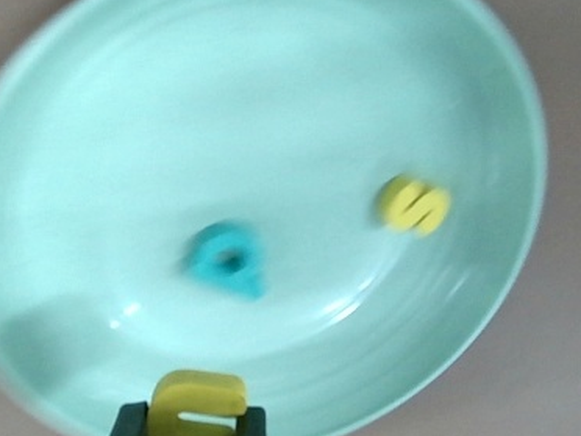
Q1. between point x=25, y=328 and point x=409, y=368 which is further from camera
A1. point x=409, y=368

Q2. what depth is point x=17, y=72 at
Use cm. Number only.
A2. 15.3

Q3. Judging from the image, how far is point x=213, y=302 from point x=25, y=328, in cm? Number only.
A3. 6.8

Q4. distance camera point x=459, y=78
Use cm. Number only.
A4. 20.2

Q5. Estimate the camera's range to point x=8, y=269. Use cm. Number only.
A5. 19.0

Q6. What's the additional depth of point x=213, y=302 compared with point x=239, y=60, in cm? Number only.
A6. 4.3

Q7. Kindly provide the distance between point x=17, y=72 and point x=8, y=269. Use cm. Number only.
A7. 7.0

